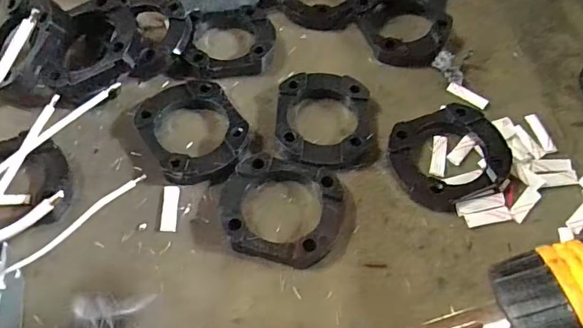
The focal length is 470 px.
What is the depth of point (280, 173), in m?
0.21
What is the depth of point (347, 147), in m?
0.24
